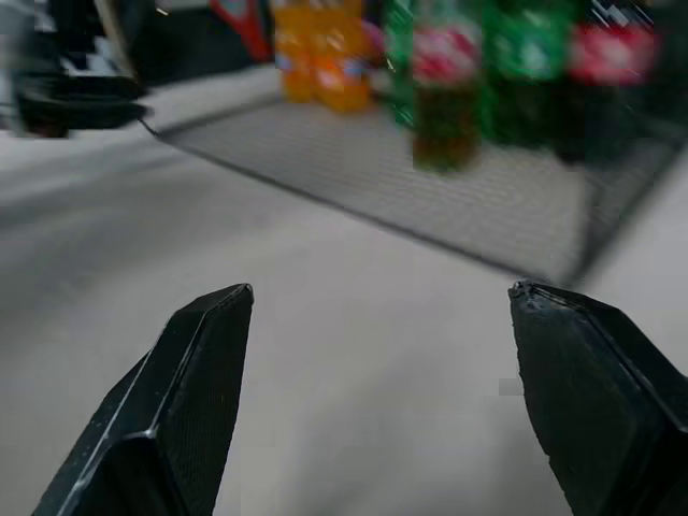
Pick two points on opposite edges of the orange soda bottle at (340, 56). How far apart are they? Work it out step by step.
Actual span ≈ 6.5 cm
Edges: (315, 56), (369, 56)
Span in pixels = 369 - 315 = 54 px
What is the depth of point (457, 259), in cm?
23.3
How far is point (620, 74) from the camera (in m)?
0.306
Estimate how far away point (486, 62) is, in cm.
34.5
